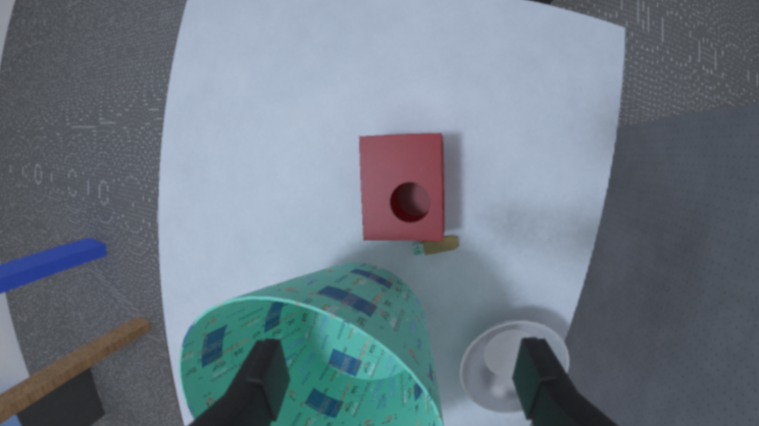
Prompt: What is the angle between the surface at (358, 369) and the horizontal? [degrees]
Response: 0

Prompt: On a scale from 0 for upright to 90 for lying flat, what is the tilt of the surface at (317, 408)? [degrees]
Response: 10

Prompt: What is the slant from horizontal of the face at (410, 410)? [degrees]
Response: 80

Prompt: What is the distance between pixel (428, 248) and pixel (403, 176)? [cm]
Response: 9.2

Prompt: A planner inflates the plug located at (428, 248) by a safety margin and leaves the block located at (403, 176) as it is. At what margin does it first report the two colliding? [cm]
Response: 0.6

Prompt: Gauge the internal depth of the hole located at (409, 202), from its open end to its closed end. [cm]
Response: 4.7

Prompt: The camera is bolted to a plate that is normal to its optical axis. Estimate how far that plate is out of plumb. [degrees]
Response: 75

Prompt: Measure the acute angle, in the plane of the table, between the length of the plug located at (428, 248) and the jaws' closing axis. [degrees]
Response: 13

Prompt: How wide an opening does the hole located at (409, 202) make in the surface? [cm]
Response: 3.9

